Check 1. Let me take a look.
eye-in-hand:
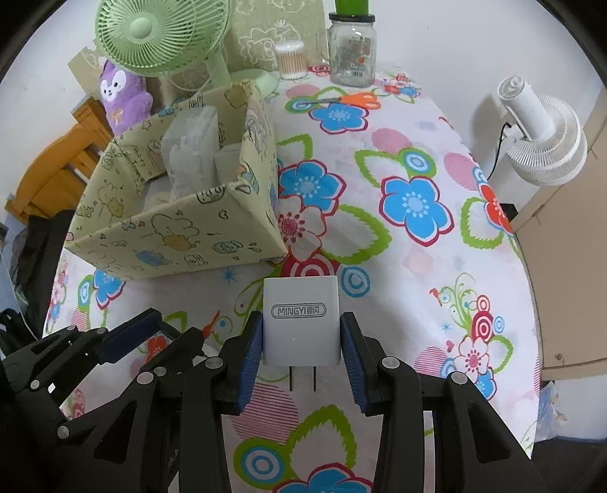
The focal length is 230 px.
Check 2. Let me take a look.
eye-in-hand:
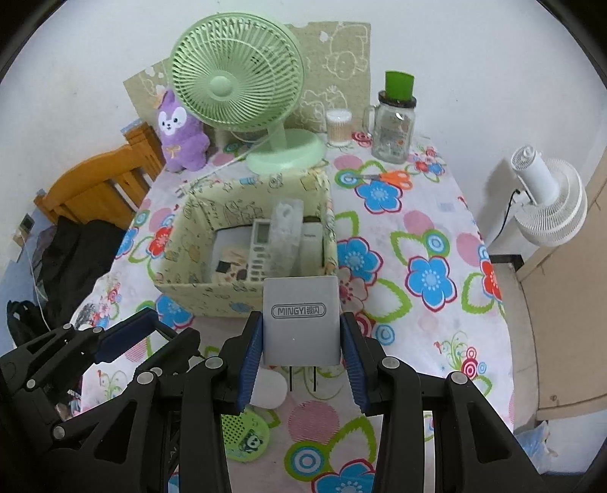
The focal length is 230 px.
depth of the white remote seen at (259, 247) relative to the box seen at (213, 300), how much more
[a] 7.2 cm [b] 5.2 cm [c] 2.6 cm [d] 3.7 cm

[a] 7.2 cm

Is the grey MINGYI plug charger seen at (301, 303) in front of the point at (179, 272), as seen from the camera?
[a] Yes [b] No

[a] Yes

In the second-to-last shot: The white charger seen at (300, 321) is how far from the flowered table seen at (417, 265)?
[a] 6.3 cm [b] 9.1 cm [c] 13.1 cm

[c] 13.1 cm

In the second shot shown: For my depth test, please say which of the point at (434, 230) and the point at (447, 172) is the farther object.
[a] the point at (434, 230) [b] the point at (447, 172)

[b] the point at (447, 172)

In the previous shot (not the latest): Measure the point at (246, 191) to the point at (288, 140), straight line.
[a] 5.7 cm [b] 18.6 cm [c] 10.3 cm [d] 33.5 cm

[b] 18.6 cm

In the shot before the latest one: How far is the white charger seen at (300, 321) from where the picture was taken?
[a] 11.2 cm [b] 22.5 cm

[a] 11.2 cm

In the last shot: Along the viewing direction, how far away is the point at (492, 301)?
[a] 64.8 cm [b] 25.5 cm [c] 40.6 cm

[b] 25.5 cm

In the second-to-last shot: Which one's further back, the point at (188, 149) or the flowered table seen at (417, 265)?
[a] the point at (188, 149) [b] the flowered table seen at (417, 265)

[b] the flowered table seen at (417, 265)

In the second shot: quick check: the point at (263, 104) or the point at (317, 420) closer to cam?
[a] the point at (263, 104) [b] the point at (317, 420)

[b] the point at (317, 420)

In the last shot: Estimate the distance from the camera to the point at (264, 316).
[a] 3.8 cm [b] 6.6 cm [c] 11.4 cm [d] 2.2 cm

[c] 11.4 cm

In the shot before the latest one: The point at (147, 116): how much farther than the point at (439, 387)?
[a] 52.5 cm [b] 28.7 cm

[b] 28.7 cm

